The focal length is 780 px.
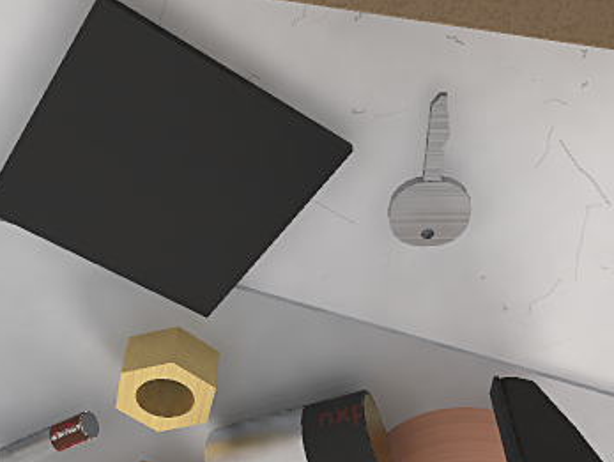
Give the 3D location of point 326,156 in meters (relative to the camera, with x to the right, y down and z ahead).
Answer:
(0.005, -0.021, 0.222)

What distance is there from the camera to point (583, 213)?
0.244 meters

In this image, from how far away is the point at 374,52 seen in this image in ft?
0.687

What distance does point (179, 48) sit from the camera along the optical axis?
20.1cm

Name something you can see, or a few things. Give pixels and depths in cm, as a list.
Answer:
- tile (161, 161): 22.3 cm
- key (430, 192): 23.4 cm
- nut (167, 395): 28.0 cm
- battery (298, 455): 27.0 cm

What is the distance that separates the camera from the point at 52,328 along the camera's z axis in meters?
0.268

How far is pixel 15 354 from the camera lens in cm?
27.6

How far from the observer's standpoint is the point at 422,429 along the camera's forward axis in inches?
11.55

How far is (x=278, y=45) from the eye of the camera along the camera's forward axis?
0.208 metres

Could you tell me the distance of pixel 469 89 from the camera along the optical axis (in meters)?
0.217
